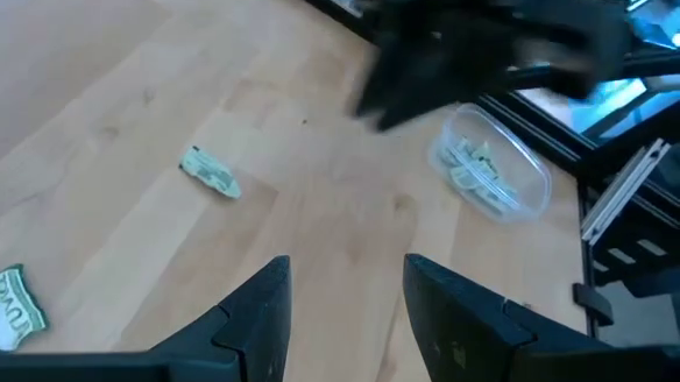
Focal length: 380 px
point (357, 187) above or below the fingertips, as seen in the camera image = above
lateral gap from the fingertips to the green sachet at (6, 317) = left: 19 centimeters
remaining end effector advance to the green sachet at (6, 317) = 9 centimeters
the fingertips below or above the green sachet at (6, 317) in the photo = above
